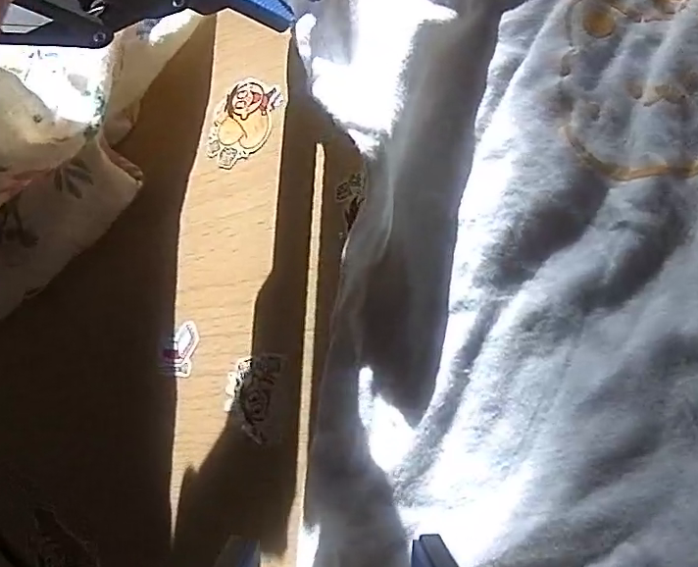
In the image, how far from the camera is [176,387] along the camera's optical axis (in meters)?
0.238

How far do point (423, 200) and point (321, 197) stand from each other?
3.7cm

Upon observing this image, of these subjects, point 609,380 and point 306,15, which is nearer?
point 609,380

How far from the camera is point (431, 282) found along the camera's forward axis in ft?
0.699

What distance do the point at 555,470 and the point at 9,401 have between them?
0.702 feet

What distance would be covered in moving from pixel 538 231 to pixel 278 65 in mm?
120

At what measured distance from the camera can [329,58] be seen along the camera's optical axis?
0.785ft

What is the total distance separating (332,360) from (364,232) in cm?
4.0

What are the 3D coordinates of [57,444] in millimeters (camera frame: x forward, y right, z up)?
(252, -112, -59)

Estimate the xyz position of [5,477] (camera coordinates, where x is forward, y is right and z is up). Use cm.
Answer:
(25.9, -14.0, -7.5)

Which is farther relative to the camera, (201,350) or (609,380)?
(201,350)

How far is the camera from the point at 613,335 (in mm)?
187

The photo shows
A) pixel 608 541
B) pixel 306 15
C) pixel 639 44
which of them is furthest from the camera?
pixel 306 15

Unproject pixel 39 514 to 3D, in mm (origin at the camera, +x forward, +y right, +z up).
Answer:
(247, -120, -86)

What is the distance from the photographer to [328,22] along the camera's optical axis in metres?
0.245

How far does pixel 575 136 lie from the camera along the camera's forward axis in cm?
20.7

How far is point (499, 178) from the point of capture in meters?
0.211

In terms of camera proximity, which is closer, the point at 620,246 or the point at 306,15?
the point at 620,246

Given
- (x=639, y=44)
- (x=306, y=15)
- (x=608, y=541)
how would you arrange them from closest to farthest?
1. (x=608, y=541)
2. (x=639, y=44)
3. (x=306, y=15)

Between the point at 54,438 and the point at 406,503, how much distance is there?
0.467ft

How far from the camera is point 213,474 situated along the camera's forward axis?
22.3 cm

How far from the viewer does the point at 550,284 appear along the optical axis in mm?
199

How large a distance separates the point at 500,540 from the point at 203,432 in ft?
0.339
